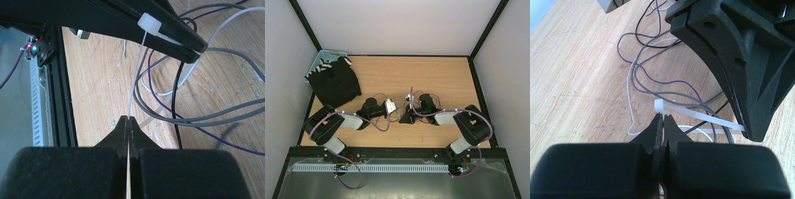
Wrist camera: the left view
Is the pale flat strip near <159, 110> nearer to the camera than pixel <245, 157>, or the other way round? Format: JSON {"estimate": "pixel <245, 157>"}
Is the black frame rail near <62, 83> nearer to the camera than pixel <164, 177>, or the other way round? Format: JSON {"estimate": "pixel <164, 177>"}
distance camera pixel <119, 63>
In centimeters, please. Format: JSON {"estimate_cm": 23.5}
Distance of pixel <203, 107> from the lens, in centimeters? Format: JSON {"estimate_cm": 16.0}
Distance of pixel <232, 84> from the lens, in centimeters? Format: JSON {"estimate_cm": 14.8}
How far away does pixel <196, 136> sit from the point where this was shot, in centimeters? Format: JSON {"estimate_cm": 15.8}
